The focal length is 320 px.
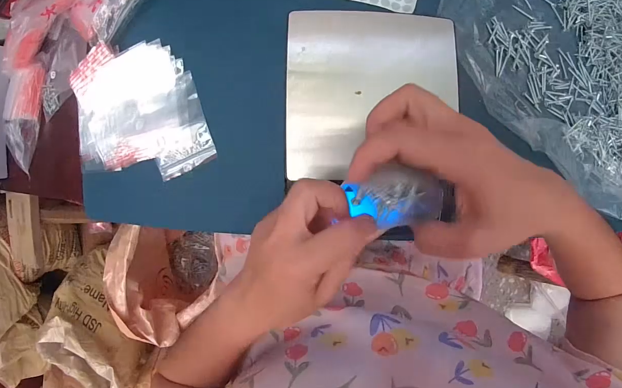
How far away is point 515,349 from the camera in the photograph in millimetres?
211

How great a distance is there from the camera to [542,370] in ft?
0.571

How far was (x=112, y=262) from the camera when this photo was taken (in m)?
0.395

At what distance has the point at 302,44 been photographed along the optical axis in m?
0.261

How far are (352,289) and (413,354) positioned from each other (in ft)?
0.357

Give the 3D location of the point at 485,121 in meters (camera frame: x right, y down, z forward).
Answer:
(0.181, -0.077, 0.286)

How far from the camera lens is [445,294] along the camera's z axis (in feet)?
1.012

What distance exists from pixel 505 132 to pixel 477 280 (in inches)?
9.55

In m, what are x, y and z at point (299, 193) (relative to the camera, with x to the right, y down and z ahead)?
(-0.007, -0.001, 0.186)

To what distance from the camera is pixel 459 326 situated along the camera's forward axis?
10.69 inches

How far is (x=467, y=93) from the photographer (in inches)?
11.18

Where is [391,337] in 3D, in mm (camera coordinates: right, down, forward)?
(65, 121, 237)

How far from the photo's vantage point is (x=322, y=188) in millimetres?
192

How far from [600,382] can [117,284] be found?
57.3 centimetres

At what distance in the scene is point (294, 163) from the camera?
0.275 m
